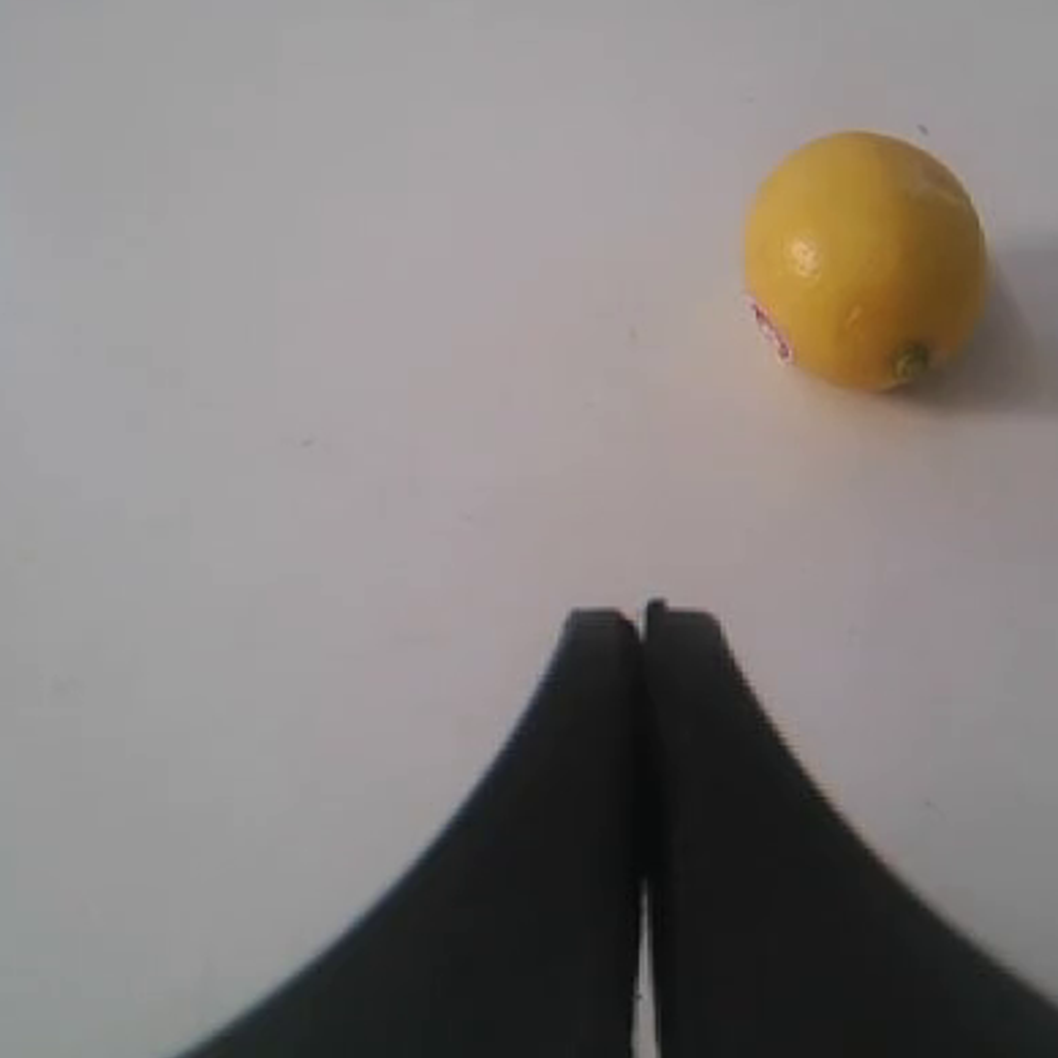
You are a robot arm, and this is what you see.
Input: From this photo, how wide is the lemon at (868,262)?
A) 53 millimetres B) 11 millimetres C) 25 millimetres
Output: A
